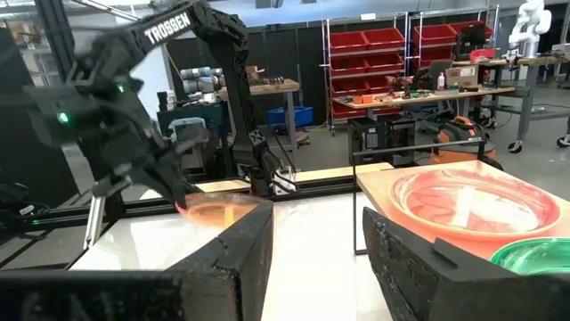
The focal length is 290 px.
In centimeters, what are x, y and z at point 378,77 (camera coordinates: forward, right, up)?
(403.6, 130.6, 118.9)

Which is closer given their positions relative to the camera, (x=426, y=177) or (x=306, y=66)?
(x=426, y=177)

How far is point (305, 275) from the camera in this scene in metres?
0.450

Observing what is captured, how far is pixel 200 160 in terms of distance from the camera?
2792 millimetres

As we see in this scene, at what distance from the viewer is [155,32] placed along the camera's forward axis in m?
0.445

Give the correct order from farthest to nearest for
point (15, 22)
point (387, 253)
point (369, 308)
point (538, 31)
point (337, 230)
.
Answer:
point (15, 22) → point (538, 31) → point (337, 230) → point (369, 308) → point (387, 253)

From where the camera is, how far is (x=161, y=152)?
1.329 ft

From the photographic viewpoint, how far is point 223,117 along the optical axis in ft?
8.588

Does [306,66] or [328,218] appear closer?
[328,218]

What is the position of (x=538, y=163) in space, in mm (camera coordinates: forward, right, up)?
(2657, 2352, -16)

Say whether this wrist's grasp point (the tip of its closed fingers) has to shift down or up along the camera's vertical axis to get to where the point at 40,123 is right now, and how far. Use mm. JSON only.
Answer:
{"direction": "up", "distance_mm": 65}

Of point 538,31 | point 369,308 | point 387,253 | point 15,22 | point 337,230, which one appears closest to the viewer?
point 387,253

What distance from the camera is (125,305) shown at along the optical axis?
0.122ft

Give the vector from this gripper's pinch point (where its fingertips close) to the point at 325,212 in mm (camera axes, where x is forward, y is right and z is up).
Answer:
(519, 76, -92)

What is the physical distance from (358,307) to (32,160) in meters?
3.045

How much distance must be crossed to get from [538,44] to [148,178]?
3.641 meters

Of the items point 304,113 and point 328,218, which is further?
point 304,113

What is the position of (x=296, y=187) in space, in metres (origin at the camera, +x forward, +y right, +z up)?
(0.722, 0.025, -0.064)

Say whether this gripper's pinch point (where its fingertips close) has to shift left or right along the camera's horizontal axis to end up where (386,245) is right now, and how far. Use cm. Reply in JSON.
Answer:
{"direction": "right", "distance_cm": 1.9}

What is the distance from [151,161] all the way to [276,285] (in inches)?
10.14

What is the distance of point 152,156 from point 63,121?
108mm

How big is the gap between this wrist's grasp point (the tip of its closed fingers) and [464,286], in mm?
61

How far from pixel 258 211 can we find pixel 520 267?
0.219 meters

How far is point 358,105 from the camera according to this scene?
2864 mm

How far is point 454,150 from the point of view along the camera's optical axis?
2.147 meters

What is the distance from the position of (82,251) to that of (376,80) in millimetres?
4088

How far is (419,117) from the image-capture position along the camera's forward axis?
328.4 cm
